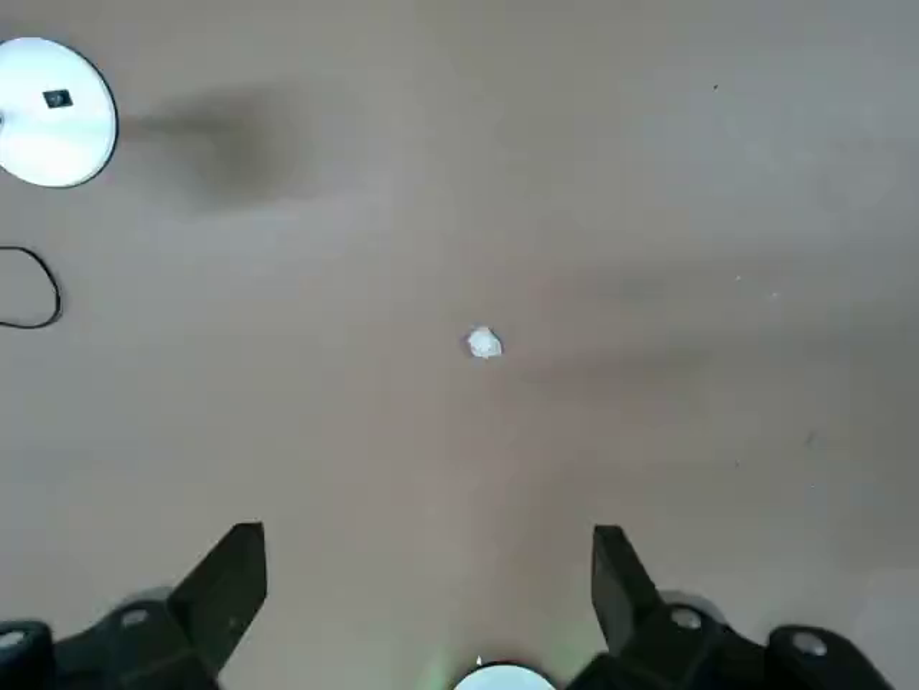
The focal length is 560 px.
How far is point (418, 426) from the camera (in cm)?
62.7
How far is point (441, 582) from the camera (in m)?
0.672
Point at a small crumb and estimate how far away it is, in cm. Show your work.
Location: (486, 342)
Endpoints: (471, 333), (495, 357)
Span in pixels = √((495 − 471)² + (357 − 333)²) = 34 px
Physical span ≈ 3.7 cm
Distance = focal length × physical span ÷ span in pixels = 560 × 3.7 ÷ 34 = 60.9 cm
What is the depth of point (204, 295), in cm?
60.0
